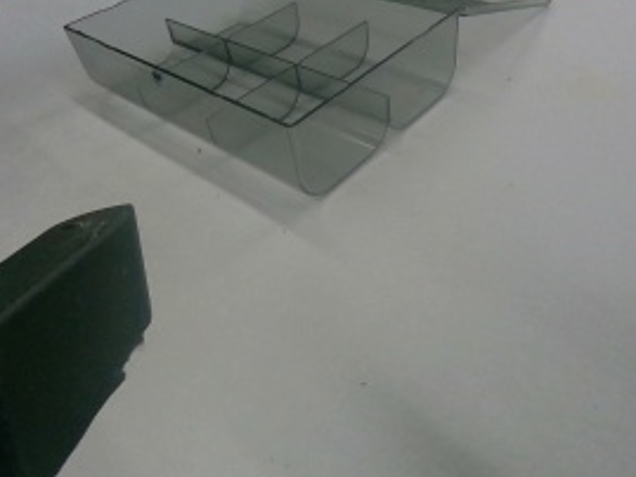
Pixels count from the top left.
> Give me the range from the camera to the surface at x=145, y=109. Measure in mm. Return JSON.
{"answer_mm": 308}
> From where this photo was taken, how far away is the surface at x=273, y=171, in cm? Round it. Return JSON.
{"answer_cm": 24}
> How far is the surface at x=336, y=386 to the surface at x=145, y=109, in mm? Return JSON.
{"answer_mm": 215}
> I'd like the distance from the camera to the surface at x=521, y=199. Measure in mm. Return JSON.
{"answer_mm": 214}
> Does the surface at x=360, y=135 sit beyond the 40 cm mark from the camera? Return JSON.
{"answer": false}
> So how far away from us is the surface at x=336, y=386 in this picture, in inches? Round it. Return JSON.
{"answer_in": 7}
